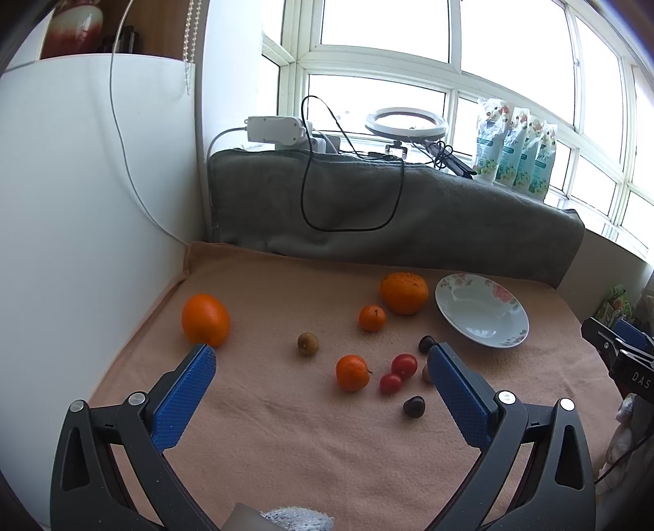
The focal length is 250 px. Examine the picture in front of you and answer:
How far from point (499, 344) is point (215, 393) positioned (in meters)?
0.38

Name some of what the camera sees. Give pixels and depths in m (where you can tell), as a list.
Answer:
- large orange (205, 320): 0.275 m
- tan cloth (286, 441): 0.202 m
- grey blanket (388, 213): 0.397 m
- floral plate (481, 309): 0.371 m
- brown longan (307, 343): 0.293 m
- white panel (82, 204)

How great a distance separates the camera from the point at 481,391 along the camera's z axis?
6.6 cm

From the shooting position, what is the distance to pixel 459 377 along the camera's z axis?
0.253ft

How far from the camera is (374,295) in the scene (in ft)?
1.32

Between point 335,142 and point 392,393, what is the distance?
0.41 metres

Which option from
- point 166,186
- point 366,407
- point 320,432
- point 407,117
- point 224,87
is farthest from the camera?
point 407,117

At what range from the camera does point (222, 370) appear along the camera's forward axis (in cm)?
26.7

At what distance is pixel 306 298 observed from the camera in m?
0.39

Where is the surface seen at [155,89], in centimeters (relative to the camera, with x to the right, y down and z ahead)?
(-23.6, -25.8, 22.5)

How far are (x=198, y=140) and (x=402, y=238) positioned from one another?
408mm

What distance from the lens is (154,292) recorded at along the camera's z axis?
0.33 metres

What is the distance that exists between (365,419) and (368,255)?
0.28 meters

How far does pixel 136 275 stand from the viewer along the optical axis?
0.940 feet

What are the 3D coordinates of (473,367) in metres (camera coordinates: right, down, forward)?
(0.205, 0.130, 0.278)

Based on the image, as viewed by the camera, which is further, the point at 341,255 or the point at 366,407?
the point at 341,255

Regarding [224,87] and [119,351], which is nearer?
[119,351]

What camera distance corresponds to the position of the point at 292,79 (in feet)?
2.80
